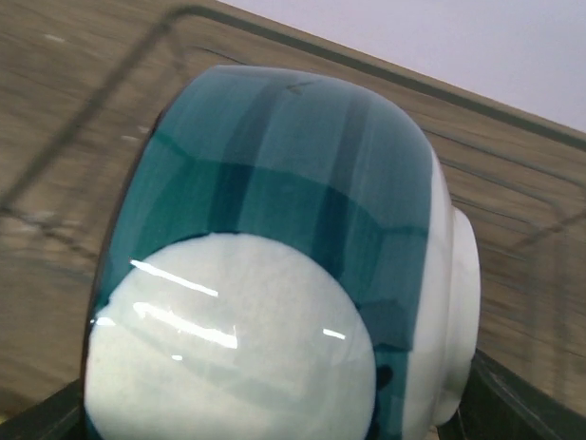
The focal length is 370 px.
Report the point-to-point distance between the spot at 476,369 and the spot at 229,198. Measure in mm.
57 mm

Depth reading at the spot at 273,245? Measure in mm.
62 mm

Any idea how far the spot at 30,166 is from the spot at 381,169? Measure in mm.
401 mm

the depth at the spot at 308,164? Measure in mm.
67 mm

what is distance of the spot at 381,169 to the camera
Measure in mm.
68 mm

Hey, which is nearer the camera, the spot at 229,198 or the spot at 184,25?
the spot at 229,198

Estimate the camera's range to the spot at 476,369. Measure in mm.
71 mm

